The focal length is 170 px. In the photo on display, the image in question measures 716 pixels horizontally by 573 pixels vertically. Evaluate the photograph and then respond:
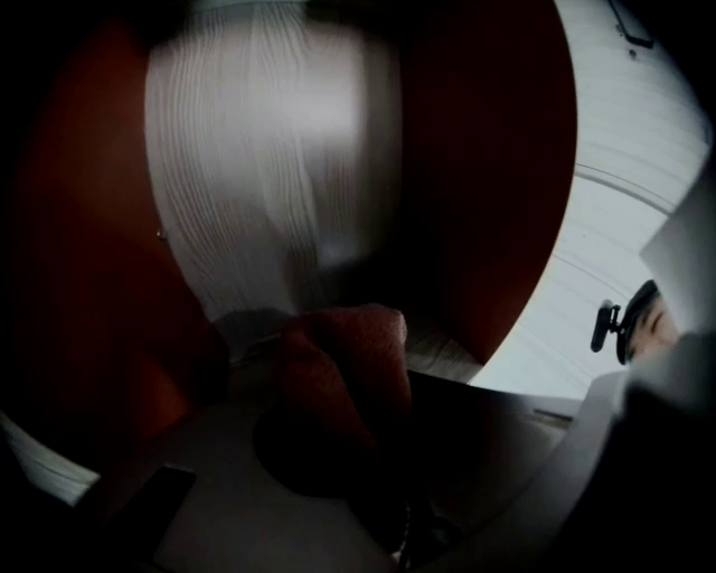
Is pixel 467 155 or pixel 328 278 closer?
pixel 467 155

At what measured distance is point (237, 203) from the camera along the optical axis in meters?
0.099

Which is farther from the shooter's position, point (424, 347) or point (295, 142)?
point (424, 347)

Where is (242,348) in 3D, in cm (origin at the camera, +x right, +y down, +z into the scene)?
(-12.5, 6.8, 15.3)

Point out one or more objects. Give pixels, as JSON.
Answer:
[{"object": "reddish cloth", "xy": [340, 363]}]

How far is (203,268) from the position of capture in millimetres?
106

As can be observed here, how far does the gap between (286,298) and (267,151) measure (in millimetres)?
124

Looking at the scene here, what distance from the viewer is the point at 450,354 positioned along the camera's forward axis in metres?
0.127

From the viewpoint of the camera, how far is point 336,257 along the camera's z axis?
0.157 m

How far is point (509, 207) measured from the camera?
0.070 m

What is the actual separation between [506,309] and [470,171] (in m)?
0.090

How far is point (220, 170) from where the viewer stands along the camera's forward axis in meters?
0.083

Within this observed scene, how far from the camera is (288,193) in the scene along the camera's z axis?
112 mm

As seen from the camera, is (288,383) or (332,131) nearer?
(288,383)

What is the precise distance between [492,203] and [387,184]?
0.093 m

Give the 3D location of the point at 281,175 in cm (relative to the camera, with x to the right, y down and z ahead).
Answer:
(-5.7, -8.0, 10.4)

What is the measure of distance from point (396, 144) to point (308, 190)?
0.298ft

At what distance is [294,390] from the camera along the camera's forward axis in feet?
0.253
